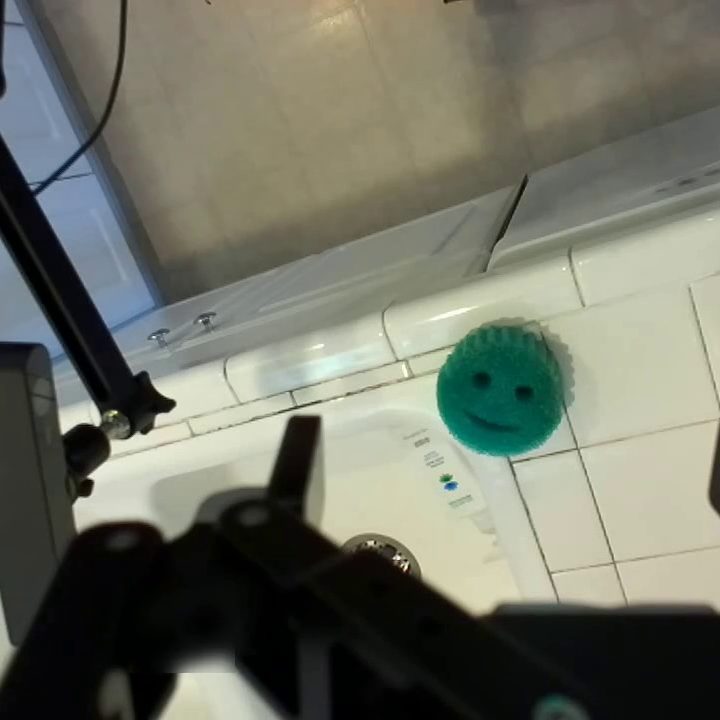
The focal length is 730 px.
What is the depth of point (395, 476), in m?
0.87
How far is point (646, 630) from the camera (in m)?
0.09
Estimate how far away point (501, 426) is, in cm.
56.3
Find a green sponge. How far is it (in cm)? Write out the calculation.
Location: (500, 396)
Opposite edges: (500, 326), (500, 455)
Size in pixels = 455 - 326 = 129 px
True size ≈ 10.0 cm
Distance from the camera = focal length · true size / size in pixels = 730 · 10.0 / 129 = 56.6 cm
